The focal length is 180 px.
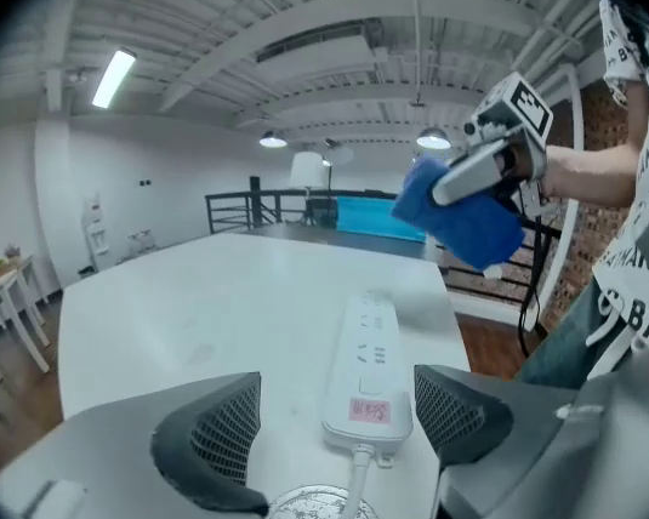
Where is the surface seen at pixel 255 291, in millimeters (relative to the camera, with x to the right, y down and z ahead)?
(-111, 50, 280)

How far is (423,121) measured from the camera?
2.992 metres

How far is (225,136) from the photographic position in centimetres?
330.8

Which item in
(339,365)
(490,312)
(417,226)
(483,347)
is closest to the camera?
(339,365)

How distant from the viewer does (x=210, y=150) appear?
318.0cm

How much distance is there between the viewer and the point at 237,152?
11.814 ft

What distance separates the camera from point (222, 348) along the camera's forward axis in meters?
0.162

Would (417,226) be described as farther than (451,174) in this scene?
Yes

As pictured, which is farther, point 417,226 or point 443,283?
point 443,283

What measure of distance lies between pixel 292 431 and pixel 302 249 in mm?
448

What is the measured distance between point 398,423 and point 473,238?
194mm

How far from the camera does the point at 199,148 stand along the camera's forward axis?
3008mm

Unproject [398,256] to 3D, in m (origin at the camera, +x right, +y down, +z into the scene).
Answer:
(0.200, -0.010, 0.474)

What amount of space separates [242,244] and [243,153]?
166.88 inches

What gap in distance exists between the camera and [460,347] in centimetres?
15.9

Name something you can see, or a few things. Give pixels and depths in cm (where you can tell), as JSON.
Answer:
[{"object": "white cable", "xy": [352, 498]}, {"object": "small pink label", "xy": [368, 409], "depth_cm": 8.9}]

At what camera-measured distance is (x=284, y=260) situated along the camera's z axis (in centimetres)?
42.5

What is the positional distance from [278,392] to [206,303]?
0.603ft
